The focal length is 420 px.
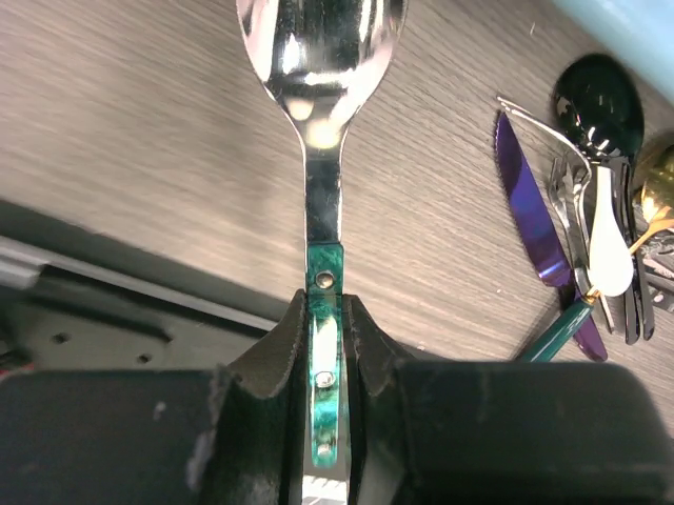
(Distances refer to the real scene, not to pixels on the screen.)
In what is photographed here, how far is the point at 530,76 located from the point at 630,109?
56mm

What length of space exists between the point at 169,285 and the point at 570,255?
234mm

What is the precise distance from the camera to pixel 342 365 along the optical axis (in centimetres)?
13.8

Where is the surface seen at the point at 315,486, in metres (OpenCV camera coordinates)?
(-0.017, 0.175, 0.309)

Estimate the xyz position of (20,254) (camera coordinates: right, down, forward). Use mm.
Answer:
(-149, 0, 192)

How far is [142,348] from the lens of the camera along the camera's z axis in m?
0.224

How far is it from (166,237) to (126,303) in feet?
0.146

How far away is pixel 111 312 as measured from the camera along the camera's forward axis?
0.211 m

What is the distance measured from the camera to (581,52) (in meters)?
0.193

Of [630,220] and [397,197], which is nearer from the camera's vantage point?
[397,197]

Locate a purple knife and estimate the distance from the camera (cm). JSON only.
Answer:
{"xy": [532, 209], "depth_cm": 22.7}

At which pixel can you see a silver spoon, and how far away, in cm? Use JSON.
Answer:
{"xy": [319, 63], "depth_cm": 11.3}

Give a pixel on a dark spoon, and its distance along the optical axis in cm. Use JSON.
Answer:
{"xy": [599, 95], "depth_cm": 19.8}

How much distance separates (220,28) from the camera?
0.528 ft

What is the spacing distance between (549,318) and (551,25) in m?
0.179

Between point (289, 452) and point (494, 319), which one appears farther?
point (494, 319)

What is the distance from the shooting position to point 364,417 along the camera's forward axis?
0.060m

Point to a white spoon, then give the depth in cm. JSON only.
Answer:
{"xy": [610, 247], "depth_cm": 23.6}

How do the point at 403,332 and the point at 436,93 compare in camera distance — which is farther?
the point at 403,332

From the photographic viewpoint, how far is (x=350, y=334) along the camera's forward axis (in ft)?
0.356

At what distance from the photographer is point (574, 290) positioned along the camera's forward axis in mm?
260
